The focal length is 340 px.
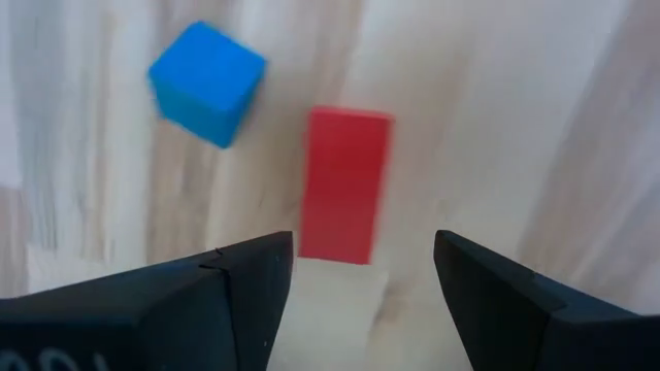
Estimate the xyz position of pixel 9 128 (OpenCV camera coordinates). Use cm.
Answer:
(-14.0, -2.6, 14.3)

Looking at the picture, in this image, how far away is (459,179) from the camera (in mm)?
140

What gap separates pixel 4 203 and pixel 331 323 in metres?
0.17

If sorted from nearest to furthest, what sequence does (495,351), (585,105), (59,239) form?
(495,351) → (585,105) → (59,239)

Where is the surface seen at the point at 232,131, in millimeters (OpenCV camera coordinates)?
(-39, -22, 130)

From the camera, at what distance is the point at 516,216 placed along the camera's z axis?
0.471 ft

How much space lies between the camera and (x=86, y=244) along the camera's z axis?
6.30 inches

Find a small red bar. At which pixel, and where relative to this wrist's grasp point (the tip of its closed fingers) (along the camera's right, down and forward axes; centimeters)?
(345,186), offset (-0.5, -2.0, 1.8)

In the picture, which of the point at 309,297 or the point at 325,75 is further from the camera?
the point at 309,297

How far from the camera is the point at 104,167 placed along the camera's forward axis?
0.481 ft

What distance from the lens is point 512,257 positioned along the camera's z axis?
150mm

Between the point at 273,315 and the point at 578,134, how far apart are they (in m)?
0.13

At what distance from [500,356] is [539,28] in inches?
4.45

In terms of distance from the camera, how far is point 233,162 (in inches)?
5.62

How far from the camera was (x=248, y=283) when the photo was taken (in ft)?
0.23

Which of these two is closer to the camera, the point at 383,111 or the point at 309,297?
the point at 383,111

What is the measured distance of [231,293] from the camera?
0.213ft

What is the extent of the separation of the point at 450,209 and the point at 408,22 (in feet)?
0.25
